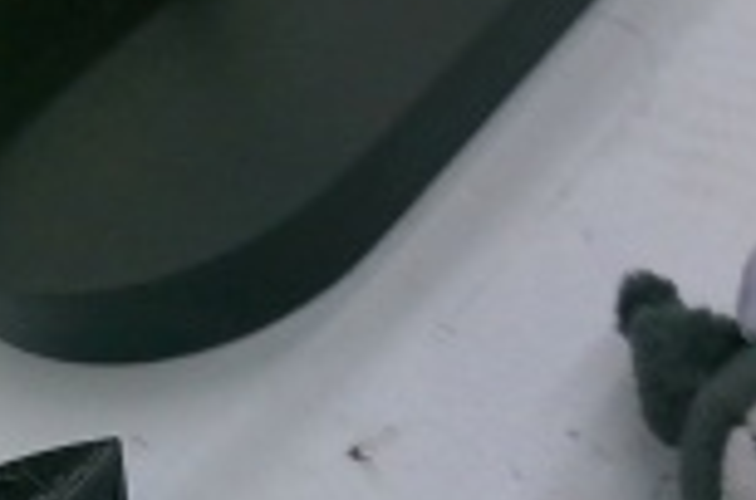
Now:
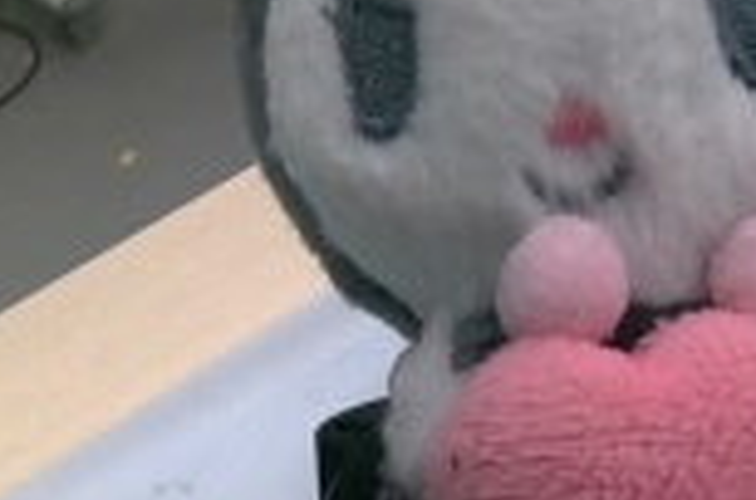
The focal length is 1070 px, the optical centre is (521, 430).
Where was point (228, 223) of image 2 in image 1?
out of view
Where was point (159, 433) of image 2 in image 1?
out of view
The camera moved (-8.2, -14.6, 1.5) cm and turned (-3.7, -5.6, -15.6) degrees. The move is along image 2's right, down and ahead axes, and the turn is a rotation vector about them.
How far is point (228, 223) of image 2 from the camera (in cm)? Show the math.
In image 1: out of view, so can't triangulate
Depth by eye ≈ 40.0 cm
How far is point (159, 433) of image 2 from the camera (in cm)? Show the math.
In image 1: out of view, so can't triangulate
Depth by eye ≈ 33.2 cm
